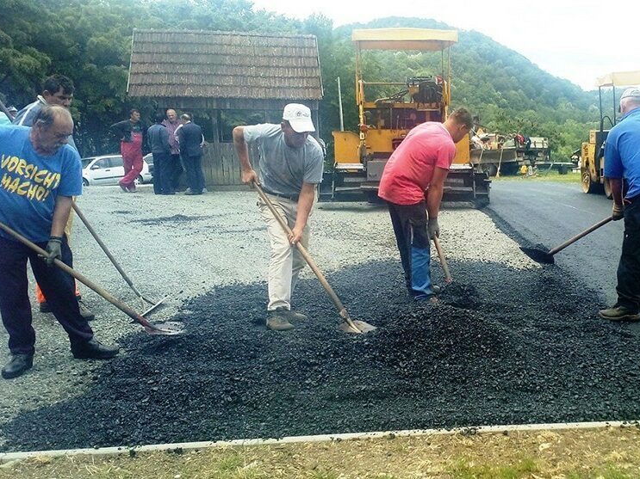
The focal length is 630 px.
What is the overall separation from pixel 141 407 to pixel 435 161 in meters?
2.95

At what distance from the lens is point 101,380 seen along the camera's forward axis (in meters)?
3.89

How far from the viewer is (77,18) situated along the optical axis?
23.7 meters

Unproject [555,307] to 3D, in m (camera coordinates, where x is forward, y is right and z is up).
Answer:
(5.18, 1.96, -0.57)

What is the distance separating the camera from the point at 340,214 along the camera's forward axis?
1116cm

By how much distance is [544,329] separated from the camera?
4.57 meters

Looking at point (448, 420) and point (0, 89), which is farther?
point (0, 89)

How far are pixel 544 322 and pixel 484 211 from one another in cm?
667

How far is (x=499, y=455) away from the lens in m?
2.90

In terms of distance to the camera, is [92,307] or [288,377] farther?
[92,307]

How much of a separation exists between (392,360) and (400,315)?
76 cm

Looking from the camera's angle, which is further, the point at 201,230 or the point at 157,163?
the point at 157,163

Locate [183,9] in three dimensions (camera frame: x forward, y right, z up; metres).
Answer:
(30.22, -6.58, 11.06)

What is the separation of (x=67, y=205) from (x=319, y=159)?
1829 mm

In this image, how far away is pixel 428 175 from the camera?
5176mm

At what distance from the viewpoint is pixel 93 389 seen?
3.77 m

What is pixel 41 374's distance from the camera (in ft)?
13.3

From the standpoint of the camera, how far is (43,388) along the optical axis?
3.84 meters

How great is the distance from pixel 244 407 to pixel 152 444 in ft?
1.77

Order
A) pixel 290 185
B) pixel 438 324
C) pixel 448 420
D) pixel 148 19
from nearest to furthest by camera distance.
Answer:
pixel 448 420 → pixel 438 324 → pixel 290 185 → pixel 148 19

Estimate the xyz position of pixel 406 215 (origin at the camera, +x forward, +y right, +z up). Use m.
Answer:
(5.27, 0.74, 0.20)

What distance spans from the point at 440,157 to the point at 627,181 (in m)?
1.52

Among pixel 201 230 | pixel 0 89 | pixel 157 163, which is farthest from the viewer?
pixel 0 89
